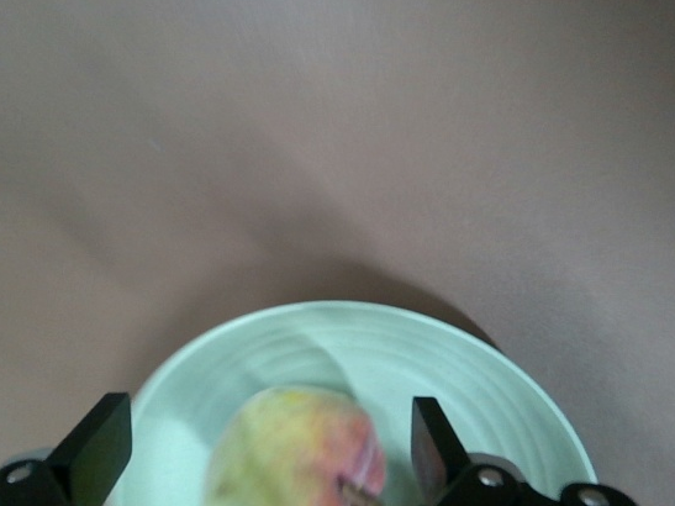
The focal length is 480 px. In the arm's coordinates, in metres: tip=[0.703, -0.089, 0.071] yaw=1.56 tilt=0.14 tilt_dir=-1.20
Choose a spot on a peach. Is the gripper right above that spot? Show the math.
Peach: at (296, 459)
Going straight down, the gripper lands at: (299, 337)
Gap right in the picture ≈ 0.002 m
Gap up in the picture ≈ -0.041 m
Picture right, in the arm's axes = (cos(yaw), sin(yaw)) = (cos(1.56), sin(1.56)) = (0.011, 1.000)
Picture up, in the arm's axes = (-sin(yaw), cos(yaw)) = (-1.000, 0.011)
Move = gap right × picture right + gap up × picture up = 0.002 × (0.011, 1.000) + (-0.041) × (-1.000, 0.011) = (0.041, 0.002) m
New position = tip + move = (0.703, -0.089) + (0.041, 0.002) = (0.744, -0.087) m
Length of the move = √(0.041² + 0.002²) = 0.041 m
Lined up (within 0.02 m)? 0.041 ≥ 0.02, so no
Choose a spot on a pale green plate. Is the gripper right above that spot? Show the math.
Pale green plate: at (384, 354)
Going straight down, the gripper lands at: (299, 337)
Gap right in the picture ≈ 0.040 m
Gap up in the picture ≈ -0.009 m
Picture right, in the arm's axes = (cos(yaw), sin(yaw)) = (cos(1.56), sin(1.56)) = (0.011, 1.000)
Picture up, in the arm's axes = (-sin(yaw), cos(yaw)) = (-1.000, 0.011)
Move = gap right × picture right + gap up × picture up = 0.040 × (0.011, 1.000) + (-0.009) × (-1.000, 0.011) = (0.009, 0.040) m
New position = tip + move = (0.703, -0.089) + (0.009, 0.040) = (0.712, -0.049) m
Length of the move = √(0.009² + 0.040²) = 0.041 m
Lined up (within 0.02 m)? 0.041 ≥ 0.02, so no
